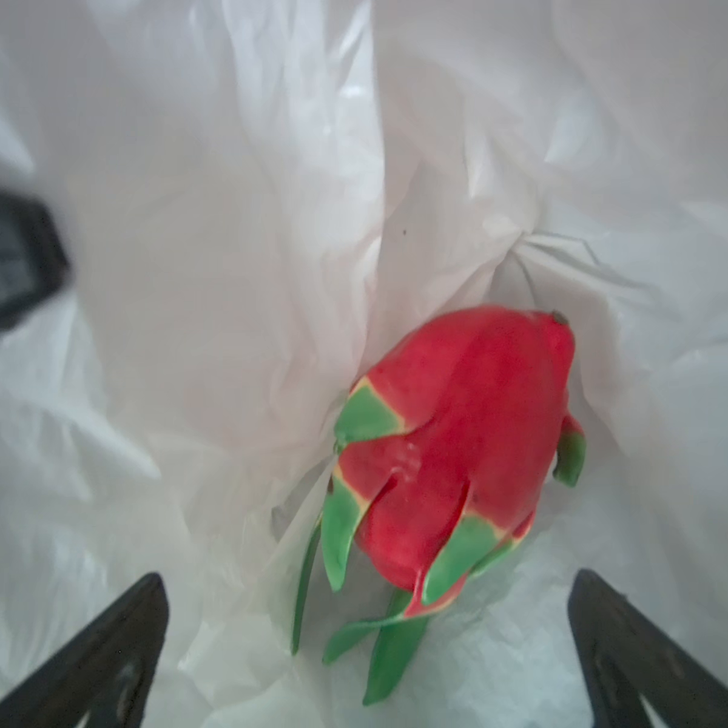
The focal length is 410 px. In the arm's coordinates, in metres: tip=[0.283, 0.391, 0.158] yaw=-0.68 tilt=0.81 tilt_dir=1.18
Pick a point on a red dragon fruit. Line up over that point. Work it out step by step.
Red dragon fruit: at (452, 428)
Where the gripper would land: (415, 555)
Offset right in the image: about 0.018 m
Offset up in the image: about 0.041 m
Image right, in the arm's axes = (cos(yaw), sin(yaw)) = (cos(-0.68), sin(-0.68)) = (0.778, -0.629)
Image up, in the arm's axes = (-sin(yaw), cos(yaw)) = (0.629, 0.778)
Move = offset right * image right + offset up * image up = 0.018 * (0.778, -0.629) + 0.041 * (0.629, 0.778) = (0.040, 0.021) m
Target = tip + move = (0.283, 0.391) + (0.040, 0.021) = (0.323, 0.412) m
Length of the move = sqrt(0.040^2 + 0.021^2) = 0.045 m
Lined up before moving (within 0.02 m)? 0.045 >= 0.02, so no
